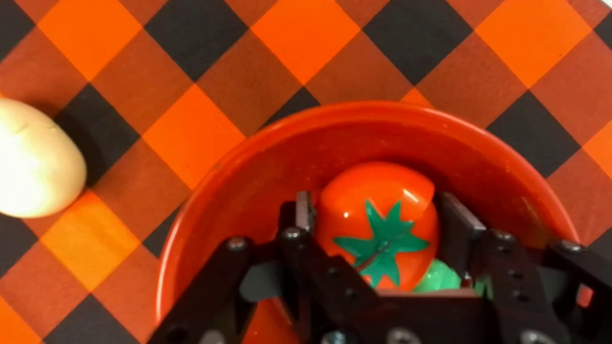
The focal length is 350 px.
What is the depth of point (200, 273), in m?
0.104
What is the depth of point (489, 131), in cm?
17.6
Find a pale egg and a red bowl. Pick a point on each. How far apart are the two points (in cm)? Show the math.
Pale egg: at (38, 163), depth ≈ 15.4 cm
Red bowl: at (267, 181), depth ≈ 15.0 cm
Offset across the image ≈ 10.1 cm
Depth offset = 15.4 - 15.0 = 0.4 cm
Straight-line distance = √(offset across the image² + depth offset²) = √(10.1² + 0.4²) = 10.1 cm
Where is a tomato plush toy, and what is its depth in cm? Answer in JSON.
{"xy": [377, 226], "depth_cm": 14.2}
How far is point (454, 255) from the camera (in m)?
0.142
